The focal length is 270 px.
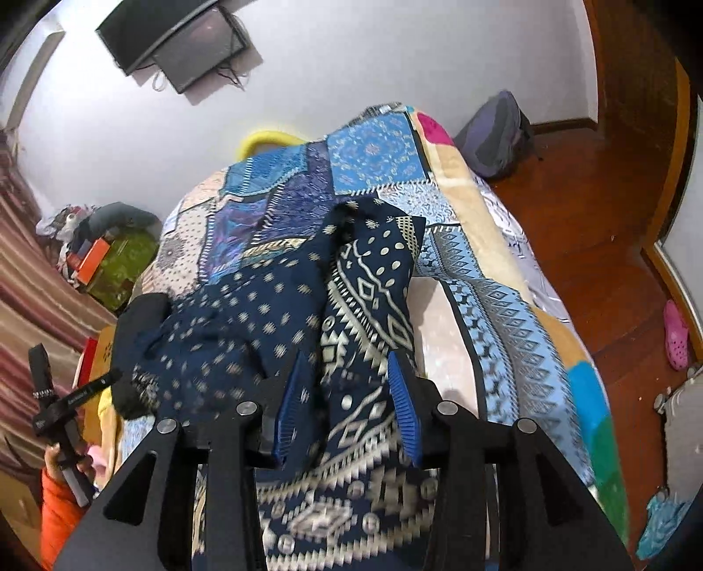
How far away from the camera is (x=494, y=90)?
0.961 m

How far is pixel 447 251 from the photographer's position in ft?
1.196

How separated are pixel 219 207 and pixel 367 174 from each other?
0.347 meters

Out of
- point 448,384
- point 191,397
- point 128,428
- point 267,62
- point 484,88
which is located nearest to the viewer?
point 448,384

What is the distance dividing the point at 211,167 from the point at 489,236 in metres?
1.389

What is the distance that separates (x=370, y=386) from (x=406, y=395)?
96 millimetres

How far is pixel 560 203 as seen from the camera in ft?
2.767

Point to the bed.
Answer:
[505,281]

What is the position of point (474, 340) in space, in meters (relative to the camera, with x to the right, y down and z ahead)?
(0.107, 0.041, 0.202)

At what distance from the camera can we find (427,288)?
10.11 inches

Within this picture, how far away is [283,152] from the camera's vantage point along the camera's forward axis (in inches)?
23.24

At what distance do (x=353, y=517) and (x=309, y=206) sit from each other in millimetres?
480

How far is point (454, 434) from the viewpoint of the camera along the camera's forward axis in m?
0.064

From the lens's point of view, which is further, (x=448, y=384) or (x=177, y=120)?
(x=177, y=120)

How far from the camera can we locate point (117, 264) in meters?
1.160

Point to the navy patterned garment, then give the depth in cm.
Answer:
[281,316], 23.6 cm

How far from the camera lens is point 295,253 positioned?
0.265 meters

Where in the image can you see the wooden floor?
(634, 337)

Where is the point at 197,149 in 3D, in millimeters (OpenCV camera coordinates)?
(-759, -737, 1126)

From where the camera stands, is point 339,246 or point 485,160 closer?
point 339,246
